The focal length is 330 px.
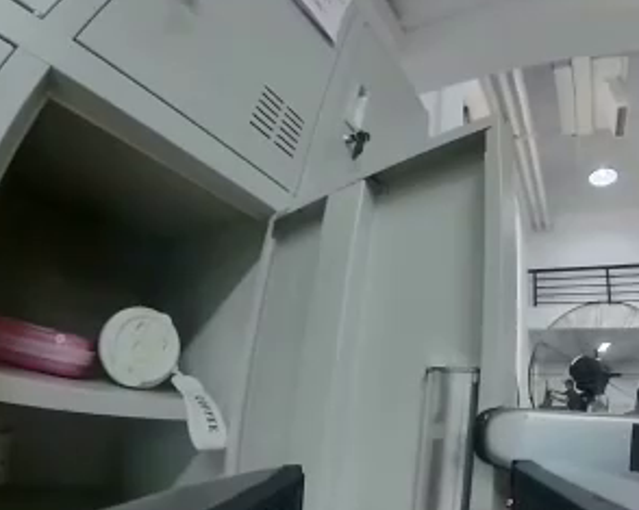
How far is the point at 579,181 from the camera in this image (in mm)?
4760

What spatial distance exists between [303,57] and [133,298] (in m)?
0.471

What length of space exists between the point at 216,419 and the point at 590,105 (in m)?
5.608

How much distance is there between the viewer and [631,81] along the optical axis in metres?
2.959

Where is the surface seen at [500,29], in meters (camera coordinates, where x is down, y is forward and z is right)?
(-1.041, 1.192, 0.731)

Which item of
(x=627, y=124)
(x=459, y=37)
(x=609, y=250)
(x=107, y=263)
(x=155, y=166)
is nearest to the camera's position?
(x=155, y=166)

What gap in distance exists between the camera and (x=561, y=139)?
426.0 centimetres

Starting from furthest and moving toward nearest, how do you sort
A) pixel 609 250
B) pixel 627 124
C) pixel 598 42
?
1. pixel 609 250
2. pixel 627 124
3. pixel 598 42

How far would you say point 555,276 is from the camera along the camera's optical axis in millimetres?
5168

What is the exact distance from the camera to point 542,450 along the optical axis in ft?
0.287

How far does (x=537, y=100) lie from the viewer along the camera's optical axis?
12.806 feet

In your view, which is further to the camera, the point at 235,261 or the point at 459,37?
the point at 459,37

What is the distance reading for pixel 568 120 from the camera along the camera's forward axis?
393.0 cm

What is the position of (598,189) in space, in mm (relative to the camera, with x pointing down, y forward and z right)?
(-1398, 4645, 4960)

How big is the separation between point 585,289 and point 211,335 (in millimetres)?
6566

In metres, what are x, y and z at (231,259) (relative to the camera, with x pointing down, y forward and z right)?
(0.004, 0.426, -0.111)

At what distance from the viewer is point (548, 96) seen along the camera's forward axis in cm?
377.4

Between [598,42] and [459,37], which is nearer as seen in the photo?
[598,42]

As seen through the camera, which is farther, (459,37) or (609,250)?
(609,250)

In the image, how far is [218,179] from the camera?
32.7 centimetres

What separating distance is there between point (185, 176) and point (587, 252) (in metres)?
6.762

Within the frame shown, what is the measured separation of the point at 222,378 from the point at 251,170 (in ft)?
0.740

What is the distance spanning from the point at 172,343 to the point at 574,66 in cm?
517.4
